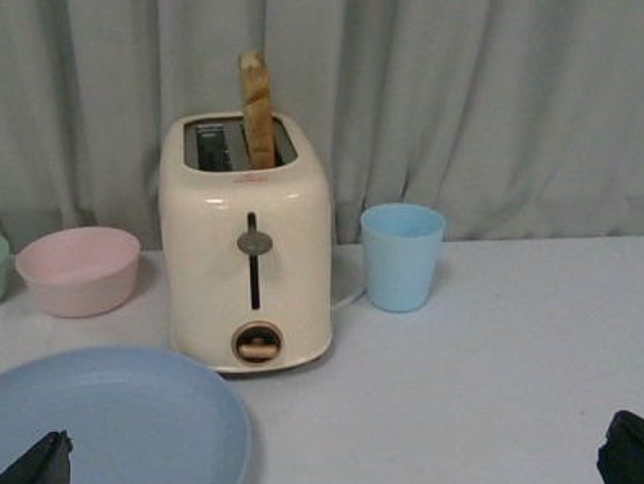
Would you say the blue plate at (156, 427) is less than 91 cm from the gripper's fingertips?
Yes.
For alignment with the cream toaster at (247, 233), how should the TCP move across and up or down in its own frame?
Left: 1.6 cm / down: 12.5 cm.
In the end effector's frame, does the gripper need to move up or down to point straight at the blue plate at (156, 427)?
Down.
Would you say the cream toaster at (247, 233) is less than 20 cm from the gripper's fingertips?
No.
